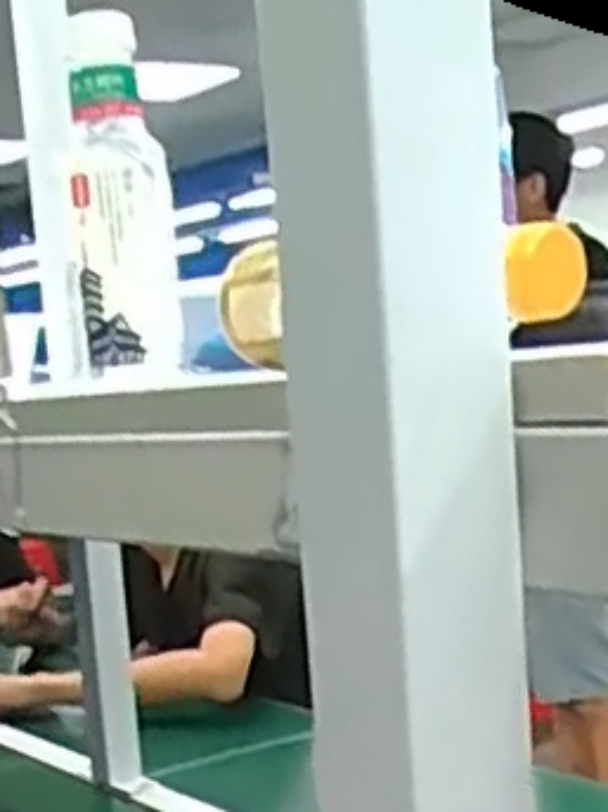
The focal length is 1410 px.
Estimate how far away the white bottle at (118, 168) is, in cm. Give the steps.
Endpoints: (105, 8), (137, 366)
Actual size ≈ 20.4 cm
Size in pixels = √((137 - 105)² + (366 - 8)²) = 359 px
Distance = focal length · actual size / size in pixels = 1410 · 20.4 / 359 = 80.1 cm
